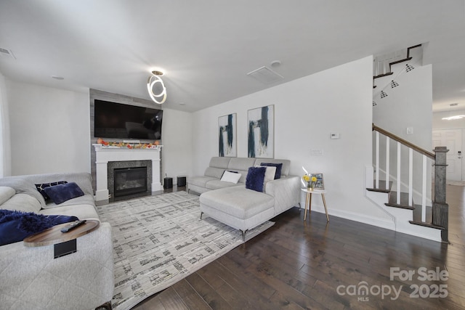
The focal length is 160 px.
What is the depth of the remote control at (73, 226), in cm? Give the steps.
Edge pixels: (61, 232), (85, 219)
Real size across the line of sight ≈ 18.8 cm
Size in pixels = √((85 - 61)² + (232 - 219)²) = 27 px
Depth = focal length × real size / size in pixels = 160 × 18.8 / 27 = 111.4 cm
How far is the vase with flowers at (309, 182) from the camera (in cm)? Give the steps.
Edge pixels: (309, 174), (309, 190)
Real size across the line of sight ≈ 27.6 cm
Size in pixels = 190 - 174 = 16 px
Depth = focal length × real size / size in pixels = 160 × 27.6 / 16 = 276.0 cm
